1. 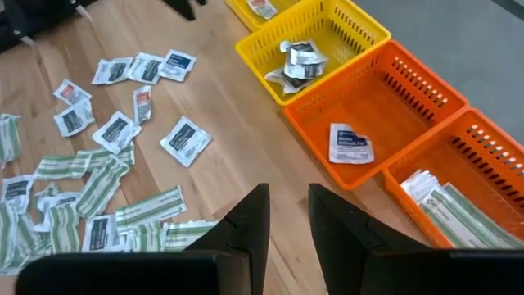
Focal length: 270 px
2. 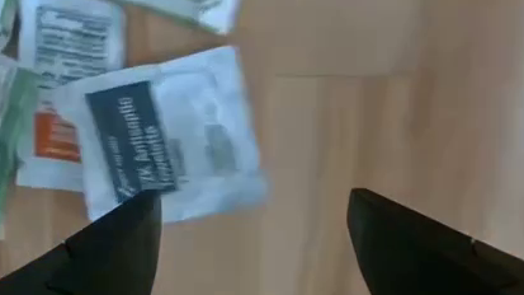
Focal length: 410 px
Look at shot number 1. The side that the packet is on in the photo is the right.
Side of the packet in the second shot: left.
